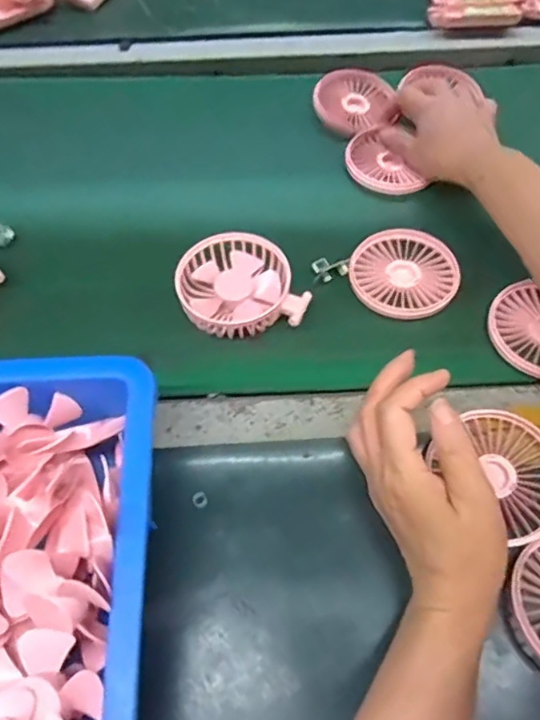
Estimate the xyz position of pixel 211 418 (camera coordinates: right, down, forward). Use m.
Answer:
(-0.043, 0.042, 0.416)

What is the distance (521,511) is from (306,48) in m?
0.539

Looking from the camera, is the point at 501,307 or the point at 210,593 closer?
the point at 210,593

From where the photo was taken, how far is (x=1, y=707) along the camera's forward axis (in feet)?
0.947

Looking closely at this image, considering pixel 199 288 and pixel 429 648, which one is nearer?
pixel 429 648

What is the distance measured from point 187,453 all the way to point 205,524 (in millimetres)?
51

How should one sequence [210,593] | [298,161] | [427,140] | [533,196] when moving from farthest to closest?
[298,161] → [427,140] → [533,196] → [210,593]

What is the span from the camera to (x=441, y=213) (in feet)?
1.711

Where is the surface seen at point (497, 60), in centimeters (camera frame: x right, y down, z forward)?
(25.6, -33.7, 64.4)

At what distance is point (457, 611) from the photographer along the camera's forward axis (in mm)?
299

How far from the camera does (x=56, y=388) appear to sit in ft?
1.189

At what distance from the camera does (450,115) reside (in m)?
0.512

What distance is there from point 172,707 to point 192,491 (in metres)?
0.127

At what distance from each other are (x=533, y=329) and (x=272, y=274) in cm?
21.1

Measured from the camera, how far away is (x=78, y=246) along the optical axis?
532mm

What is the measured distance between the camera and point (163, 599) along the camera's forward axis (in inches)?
14.29

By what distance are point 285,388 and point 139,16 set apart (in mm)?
510

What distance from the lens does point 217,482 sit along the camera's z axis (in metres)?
0.394

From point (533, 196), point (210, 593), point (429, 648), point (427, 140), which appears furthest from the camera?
point (427, 140)

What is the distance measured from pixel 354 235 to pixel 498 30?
1.002 ft

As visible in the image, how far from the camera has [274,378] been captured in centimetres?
44.3

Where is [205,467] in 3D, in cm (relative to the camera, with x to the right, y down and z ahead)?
(-4.5, 7.4, 39.8)
